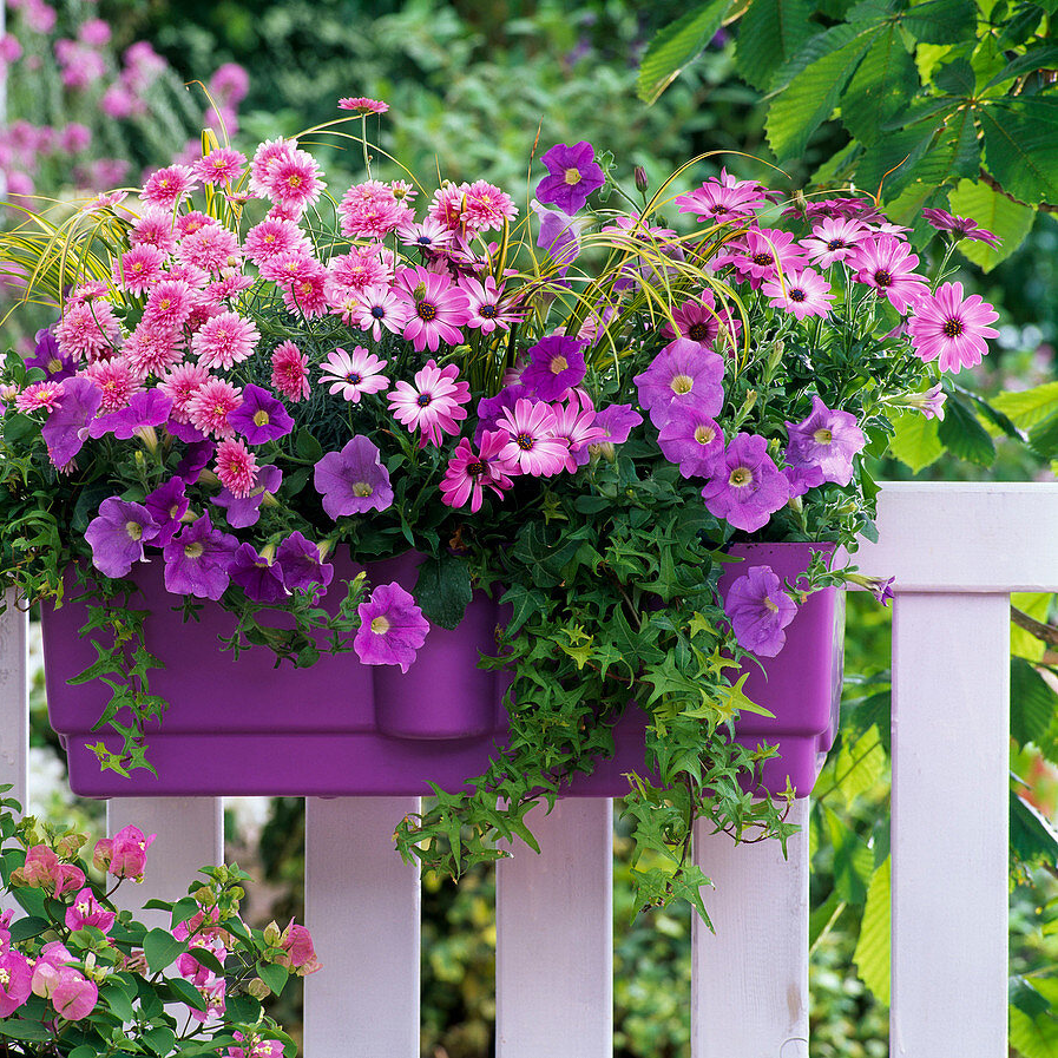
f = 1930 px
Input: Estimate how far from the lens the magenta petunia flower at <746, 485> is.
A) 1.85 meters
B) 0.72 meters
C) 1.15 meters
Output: C)
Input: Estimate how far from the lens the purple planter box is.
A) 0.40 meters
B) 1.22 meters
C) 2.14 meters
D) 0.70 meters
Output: B)
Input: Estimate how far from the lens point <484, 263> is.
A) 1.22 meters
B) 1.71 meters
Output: A)
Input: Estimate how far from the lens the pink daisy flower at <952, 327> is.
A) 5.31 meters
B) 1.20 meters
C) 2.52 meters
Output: B)
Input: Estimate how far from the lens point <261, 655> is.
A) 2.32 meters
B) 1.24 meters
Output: B)
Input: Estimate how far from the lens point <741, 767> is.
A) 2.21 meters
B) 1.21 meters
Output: B)
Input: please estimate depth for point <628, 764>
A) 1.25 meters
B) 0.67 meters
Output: A)
